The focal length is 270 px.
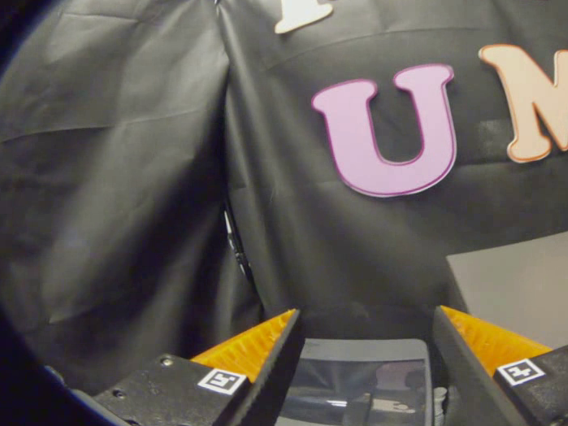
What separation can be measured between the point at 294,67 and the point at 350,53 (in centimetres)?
10.3

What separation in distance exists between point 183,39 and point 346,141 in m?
0.487

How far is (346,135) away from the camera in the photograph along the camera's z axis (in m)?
0.388

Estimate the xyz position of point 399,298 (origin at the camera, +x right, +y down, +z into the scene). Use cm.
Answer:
(18.2, 16.8, 39.2)

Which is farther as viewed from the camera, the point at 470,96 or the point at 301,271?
the point at 301,271

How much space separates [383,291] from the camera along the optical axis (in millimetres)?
404

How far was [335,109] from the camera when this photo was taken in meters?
0.388

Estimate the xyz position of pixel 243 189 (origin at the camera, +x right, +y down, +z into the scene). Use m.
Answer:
(-0.080, -0.050, 0.510)

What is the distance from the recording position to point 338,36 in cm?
35.3

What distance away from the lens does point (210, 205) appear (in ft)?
1.723

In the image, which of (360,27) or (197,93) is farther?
(197,93)

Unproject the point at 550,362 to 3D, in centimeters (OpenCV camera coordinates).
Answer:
(8.2, 6.4, 4.0)

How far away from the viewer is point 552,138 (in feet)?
0.755

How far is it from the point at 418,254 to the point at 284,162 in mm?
288

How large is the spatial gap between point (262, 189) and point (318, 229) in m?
0.135

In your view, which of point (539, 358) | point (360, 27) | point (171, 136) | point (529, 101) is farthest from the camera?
point (171, 136)

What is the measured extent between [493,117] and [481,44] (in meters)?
0.153

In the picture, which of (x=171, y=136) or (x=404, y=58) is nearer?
(x=404, y=58)

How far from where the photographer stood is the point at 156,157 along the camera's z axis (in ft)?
1.546

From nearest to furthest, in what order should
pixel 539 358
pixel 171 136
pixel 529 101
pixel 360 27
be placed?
pixel 539 358 → pixel 529 101 → pixel 360 27 → pixel 171 136

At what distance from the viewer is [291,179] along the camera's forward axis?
1.507 feet

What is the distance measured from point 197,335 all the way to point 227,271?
6.78 inches

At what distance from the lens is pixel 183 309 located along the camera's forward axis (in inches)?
18.79
